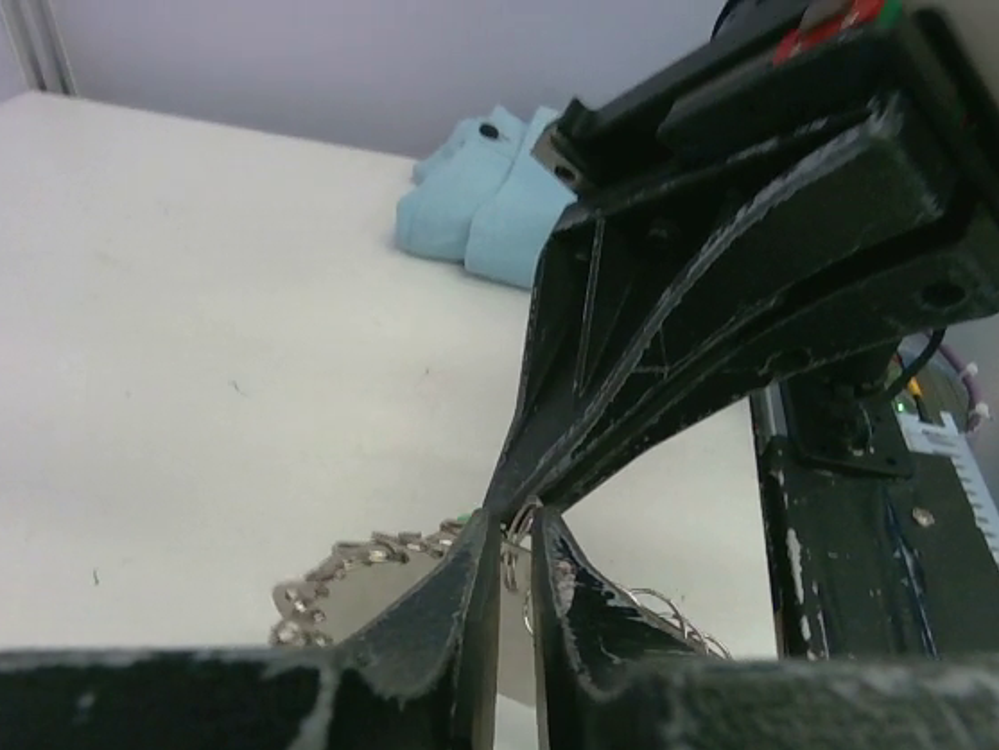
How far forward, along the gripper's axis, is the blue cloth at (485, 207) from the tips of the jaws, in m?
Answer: about 0.380 m
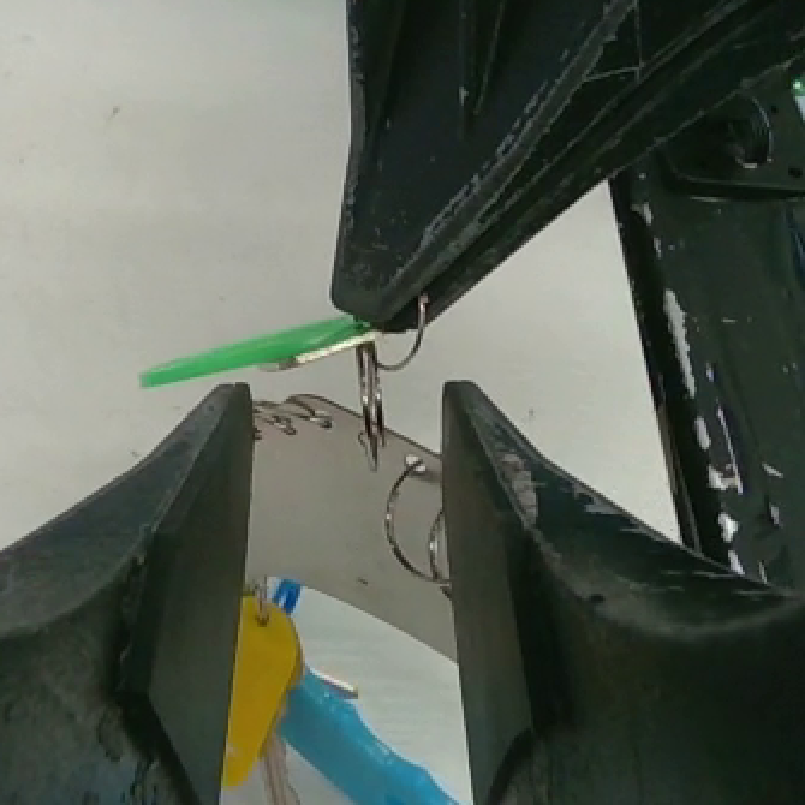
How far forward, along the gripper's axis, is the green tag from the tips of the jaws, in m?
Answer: about 0.012 m
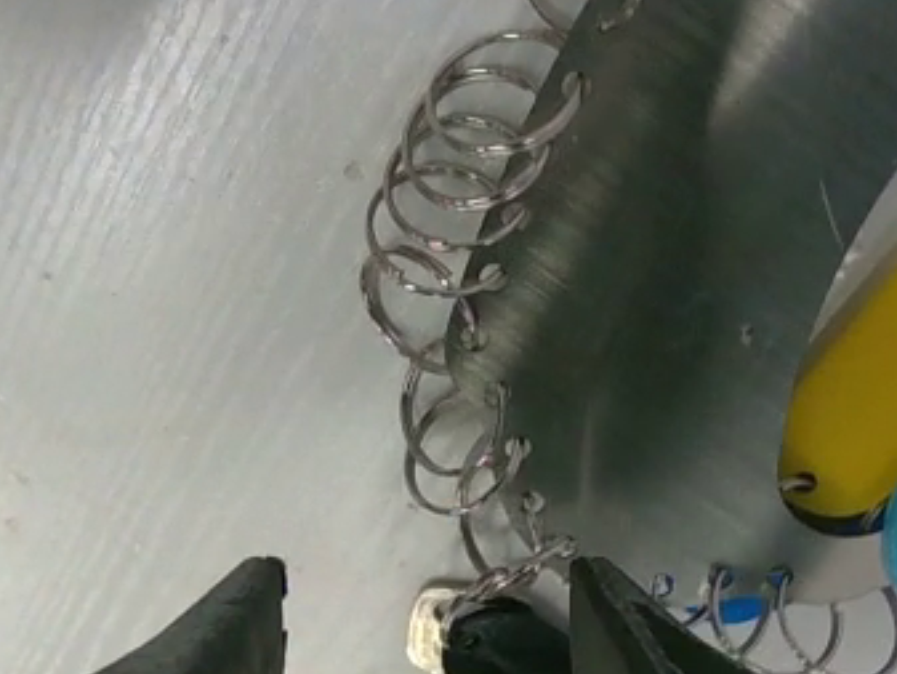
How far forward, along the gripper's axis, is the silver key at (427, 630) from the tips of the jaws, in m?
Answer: about 0.018 m
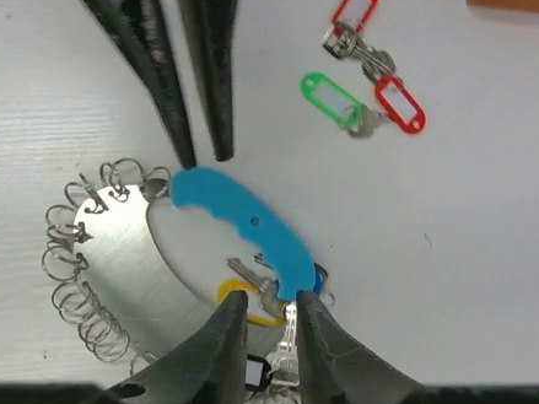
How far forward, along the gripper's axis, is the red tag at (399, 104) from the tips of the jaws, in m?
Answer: about 0.216 m
